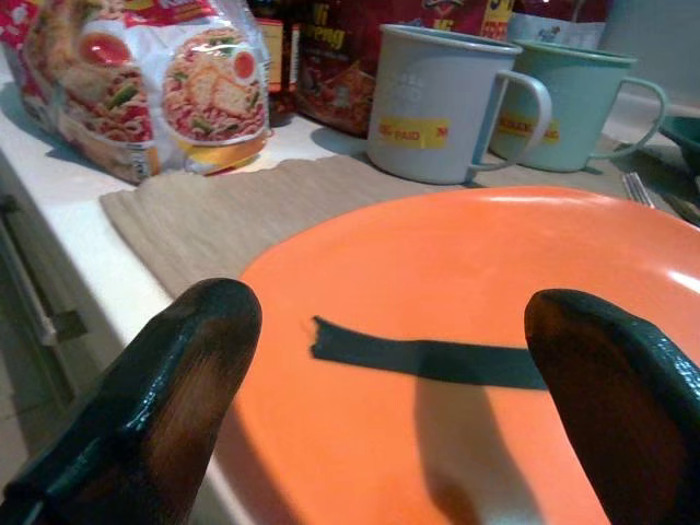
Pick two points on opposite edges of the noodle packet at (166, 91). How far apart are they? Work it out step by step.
True size ~ 13.4 cm
Edges: (23, 91), (267, 91)
Size in the image = 267 - 23 = 244 px
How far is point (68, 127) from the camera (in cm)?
23.0
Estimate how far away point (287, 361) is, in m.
0.120
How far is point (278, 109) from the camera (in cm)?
33.6
